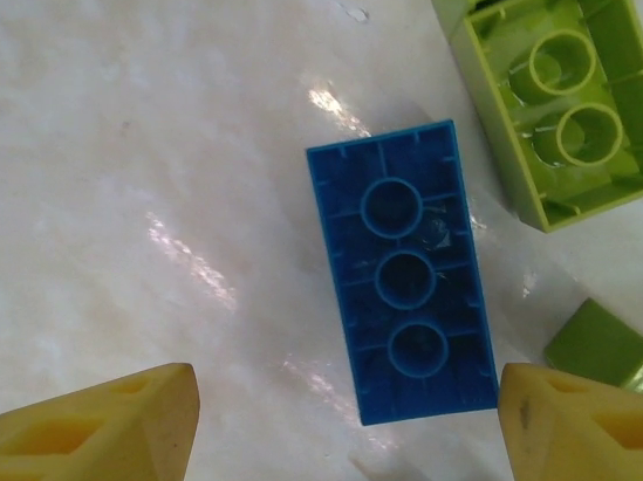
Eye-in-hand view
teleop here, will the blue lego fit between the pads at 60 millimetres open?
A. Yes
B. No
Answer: A
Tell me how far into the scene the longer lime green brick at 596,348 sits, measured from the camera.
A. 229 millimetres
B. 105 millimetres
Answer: B
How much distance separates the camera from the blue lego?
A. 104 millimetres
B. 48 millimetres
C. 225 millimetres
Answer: A
